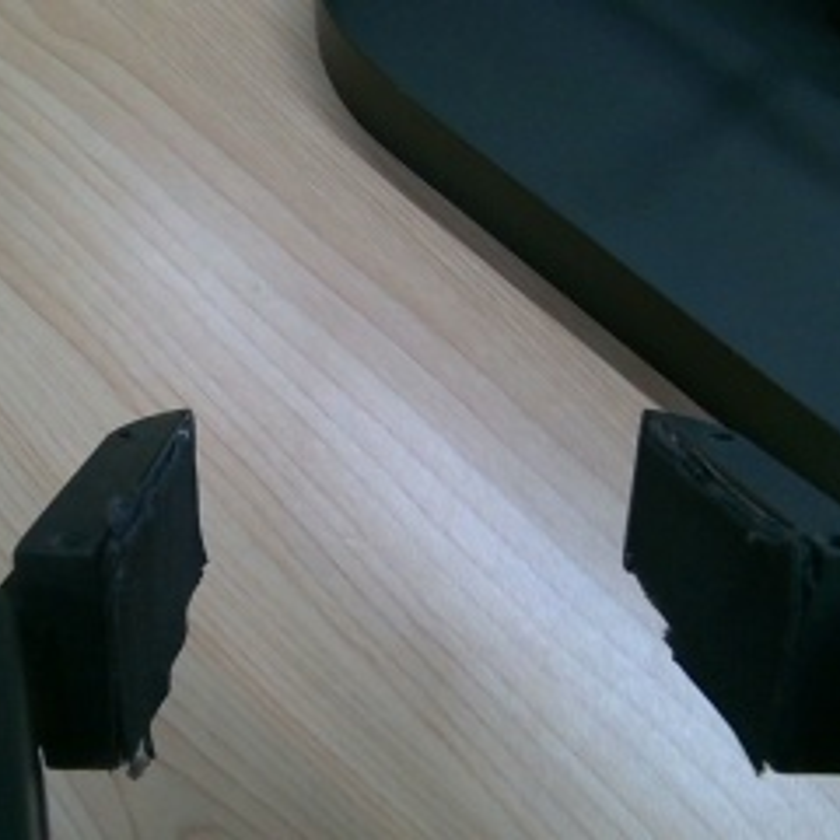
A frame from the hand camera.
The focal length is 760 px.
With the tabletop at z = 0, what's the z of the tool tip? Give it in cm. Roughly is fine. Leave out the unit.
9
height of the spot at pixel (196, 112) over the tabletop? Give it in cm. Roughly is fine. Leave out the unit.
0
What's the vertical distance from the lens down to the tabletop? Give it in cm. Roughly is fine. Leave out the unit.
19
